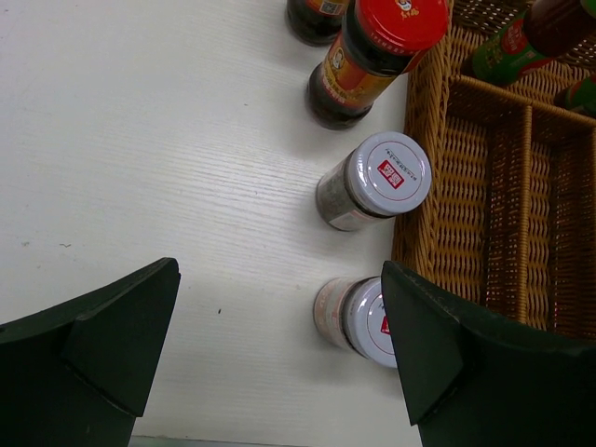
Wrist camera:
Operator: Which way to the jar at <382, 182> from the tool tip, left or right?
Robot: Right, no doubt.
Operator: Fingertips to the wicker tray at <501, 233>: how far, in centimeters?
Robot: The wicker tray at <501, 233> is 29.1 cm away.
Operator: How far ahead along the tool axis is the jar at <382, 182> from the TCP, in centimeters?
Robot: It's 10.6 cm.
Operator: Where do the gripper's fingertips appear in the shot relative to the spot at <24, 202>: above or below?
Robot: The gripper's fingertips appear below the spot at <24, 202> in the shot.
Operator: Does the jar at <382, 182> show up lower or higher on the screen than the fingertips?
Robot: In the camera image, the jar at <382, 182> appears higher than the fingertips.
